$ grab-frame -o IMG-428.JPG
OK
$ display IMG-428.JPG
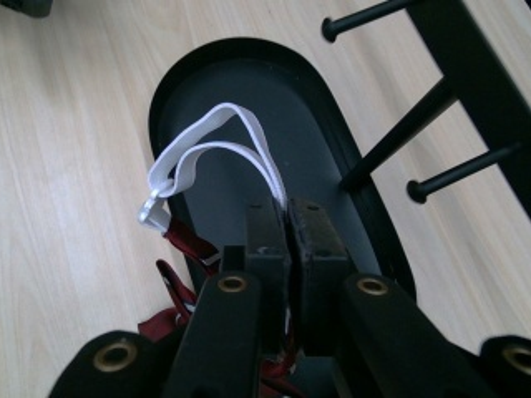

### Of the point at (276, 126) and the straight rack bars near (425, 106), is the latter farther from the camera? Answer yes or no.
no

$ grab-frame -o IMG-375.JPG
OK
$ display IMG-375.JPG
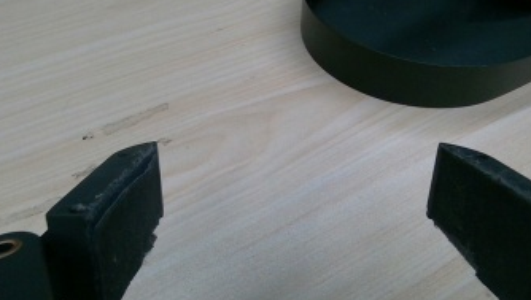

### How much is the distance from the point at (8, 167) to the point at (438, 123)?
about 24.0cm

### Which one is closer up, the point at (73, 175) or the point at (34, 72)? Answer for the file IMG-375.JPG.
the point at (73, 175)

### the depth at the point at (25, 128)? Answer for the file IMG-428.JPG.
about 30.3cm

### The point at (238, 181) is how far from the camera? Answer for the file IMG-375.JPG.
about 17.6cm

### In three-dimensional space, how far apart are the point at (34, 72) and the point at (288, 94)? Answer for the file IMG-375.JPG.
about 17.8cm

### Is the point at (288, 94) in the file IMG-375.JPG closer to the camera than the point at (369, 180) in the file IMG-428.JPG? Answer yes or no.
yes

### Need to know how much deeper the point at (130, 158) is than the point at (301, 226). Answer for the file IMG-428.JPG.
about 21.6cm

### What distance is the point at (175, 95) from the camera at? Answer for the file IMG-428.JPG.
about 32.1cm

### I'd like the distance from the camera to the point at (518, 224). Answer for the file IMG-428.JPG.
about 32.4cm

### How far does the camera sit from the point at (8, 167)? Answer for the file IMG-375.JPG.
about 19.1cm

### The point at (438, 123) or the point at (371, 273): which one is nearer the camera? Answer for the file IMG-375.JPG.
the point at (371, 273)

